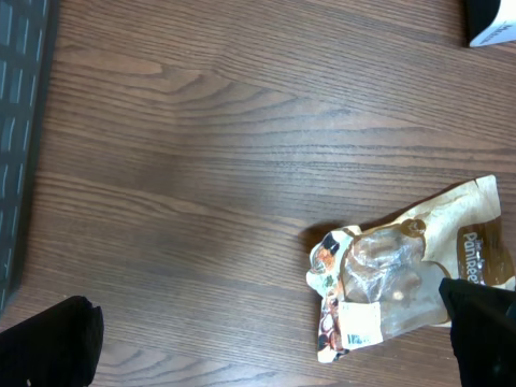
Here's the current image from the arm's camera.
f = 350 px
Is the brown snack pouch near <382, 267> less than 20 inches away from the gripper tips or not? Yes
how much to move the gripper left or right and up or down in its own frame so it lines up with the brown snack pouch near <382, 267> It's 11.1 centimetres to the right and 13.4 centimetres down in the gripper's frame.
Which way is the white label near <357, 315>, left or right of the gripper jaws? Hmm, right.
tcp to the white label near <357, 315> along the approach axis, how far About 17.7 centimetres.
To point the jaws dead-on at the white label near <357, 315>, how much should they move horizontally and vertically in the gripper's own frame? The alignment correction needed for the white label near <357, 315> in the end effector's frame is 8.8 centimetres to the right and 17.7 centimetres down.
